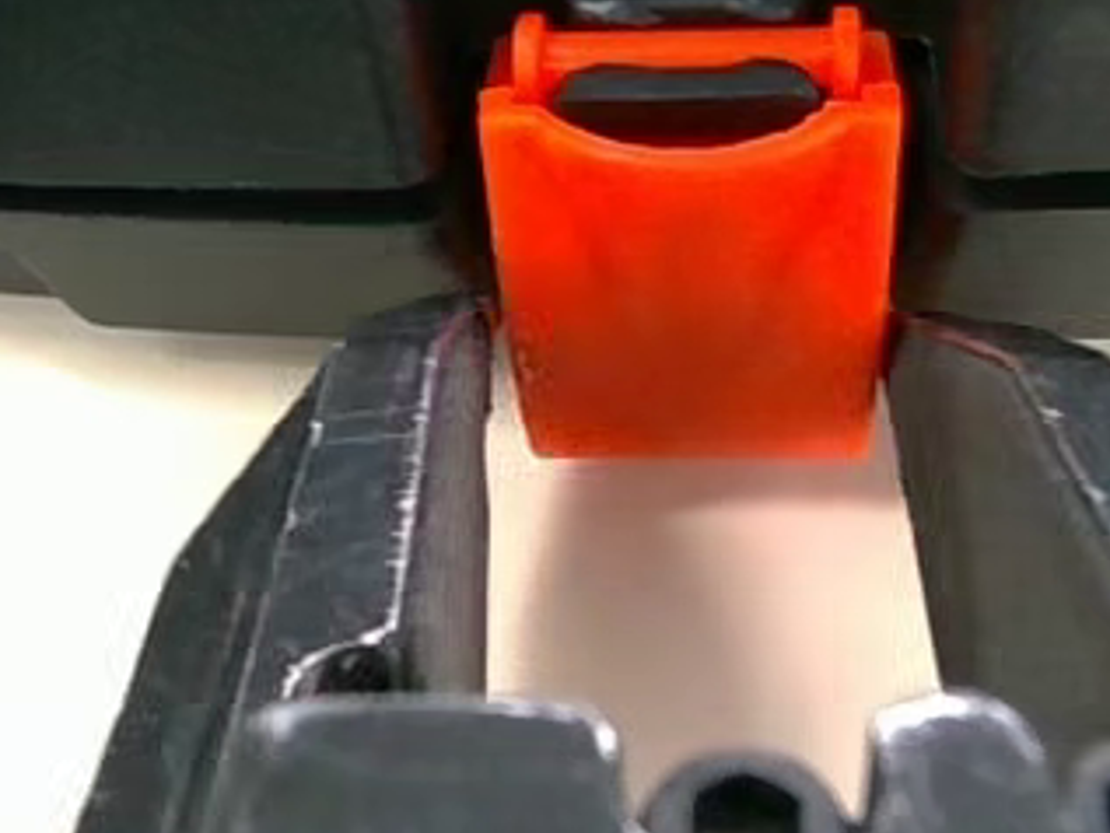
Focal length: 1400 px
Operator: How wide is the small orange latch at (691,264), for grasping purposes? Tell me briefly.
Robot: 1.0 in wide.
